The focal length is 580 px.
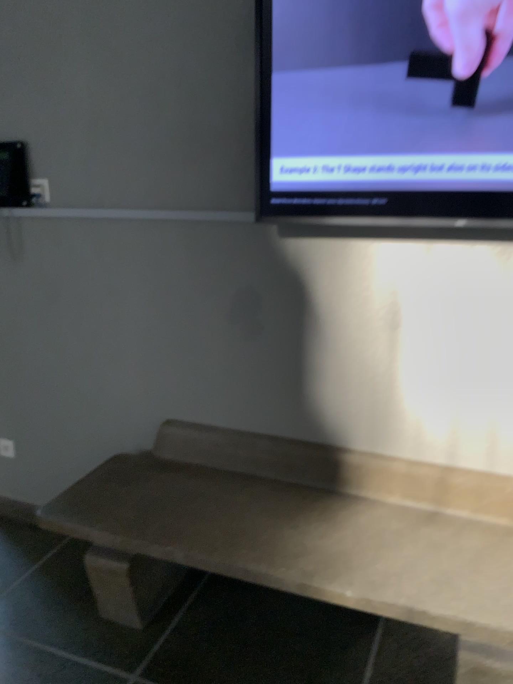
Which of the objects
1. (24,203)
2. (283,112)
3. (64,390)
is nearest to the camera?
(283,112)

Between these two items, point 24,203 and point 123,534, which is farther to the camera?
point 24,203

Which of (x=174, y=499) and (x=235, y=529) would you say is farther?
(x=174, y=499)

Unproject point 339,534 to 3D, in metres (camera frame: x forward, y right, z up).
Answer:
(1.79, 0.25, -0.60)

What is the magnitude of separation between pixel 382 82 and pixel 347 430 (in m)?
1.12

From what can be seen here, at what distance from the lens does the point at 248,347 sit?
6.91 feet

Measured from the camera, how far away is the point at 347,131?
5.59ft

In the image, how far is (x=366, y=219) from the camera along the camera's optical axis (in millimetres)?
1781

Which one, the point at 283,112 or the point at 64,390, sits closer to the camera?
the point at 283,112

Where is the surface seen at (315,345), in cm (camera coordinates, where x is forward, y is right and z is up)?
(201, 20, -2)

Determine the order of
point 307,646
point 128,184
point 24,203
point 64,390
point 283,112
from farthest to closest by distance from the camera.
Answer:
point 64,390, point 24,203, point 128,184, point 307,646, point 283,112

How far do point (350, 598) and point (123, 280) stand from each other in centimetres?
138

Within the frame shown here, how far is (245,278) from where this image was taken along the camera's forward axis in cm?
204

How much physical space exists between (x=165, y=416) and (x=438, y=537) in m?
1.11

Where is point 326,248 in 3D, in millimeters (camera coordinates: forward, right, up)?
(1908, 226, 302)

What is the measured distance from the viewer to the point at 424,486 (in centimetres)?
194

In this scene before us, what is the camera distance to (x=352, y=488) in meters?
2.03

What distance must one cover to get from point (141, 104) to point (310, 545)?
5.16 feet

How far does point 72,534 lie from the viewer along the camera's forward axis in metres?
1.88

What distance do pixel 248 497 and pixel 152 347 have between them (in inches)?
27.1

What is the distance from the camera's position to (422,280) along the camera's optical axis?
1815 millimetres

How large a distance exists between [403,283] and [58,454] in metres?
1.70

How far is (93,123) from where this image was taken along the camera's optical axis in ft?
6.93
